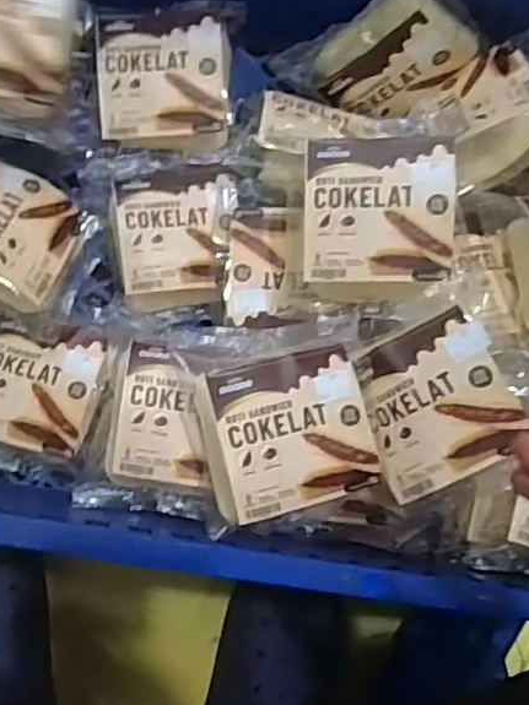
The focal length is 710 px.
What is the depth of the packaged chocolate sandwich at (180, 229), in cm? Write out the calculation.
Edge pixels: (175, 164), (175, 309)
Real span ≈ 10.7 cm
Span in the image = 309 - 164 = 145 px
Distance = focal length × real span / span in the image = 710 × 10.7 / 145 = 52.4 cm
